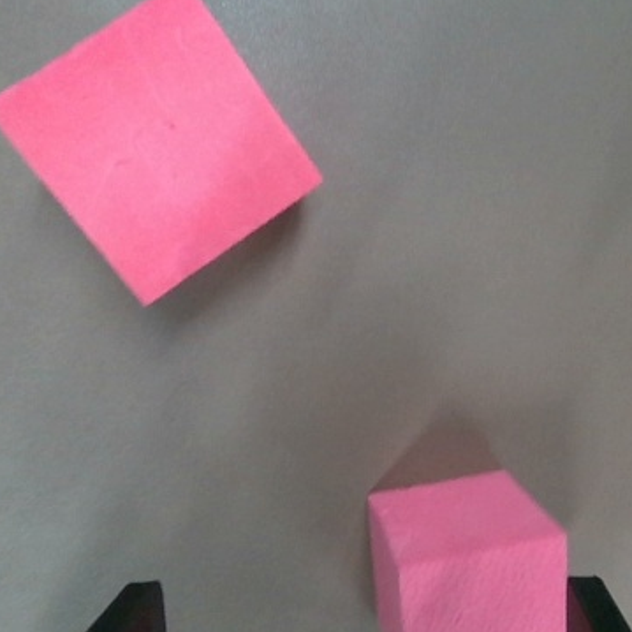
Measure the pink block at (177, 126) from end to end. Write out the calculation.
True span ≈ 5.9 cm
Edge pixels: (63, 206), (251, 75)
Span in pixels = √((251 − 63)² + (206 − 75)²) = 229 px
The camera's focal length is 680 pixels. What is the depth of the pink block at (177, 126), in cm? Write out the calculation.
Depth = focal length × true span / span in pixels = 680 × 5.9 / 229 = 17.5 cm
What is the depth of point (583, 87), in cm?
25.7
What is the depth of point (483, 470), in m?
0.281
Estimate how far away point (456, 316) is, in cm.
26.4
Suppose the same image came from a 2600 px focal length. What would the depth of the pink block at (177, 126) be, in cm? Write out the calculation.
Depth = focal length × true span / span in pixels = 2600 × 5.9 / 229 = 67.0 cm
